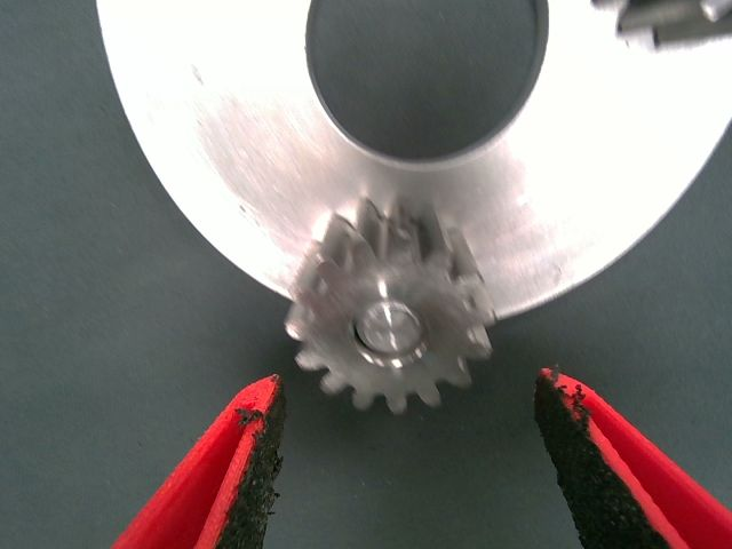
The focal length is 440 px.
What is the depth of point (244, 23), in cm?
9.4
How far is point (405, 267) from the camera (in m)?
0.090
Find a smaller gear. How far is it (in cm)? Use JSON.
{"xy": [390, 313], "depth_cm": 9.4}
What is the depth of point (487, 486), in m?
0.161
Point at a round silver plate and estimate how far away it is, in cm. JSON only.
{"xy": [619, 125], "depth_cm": 9.9}
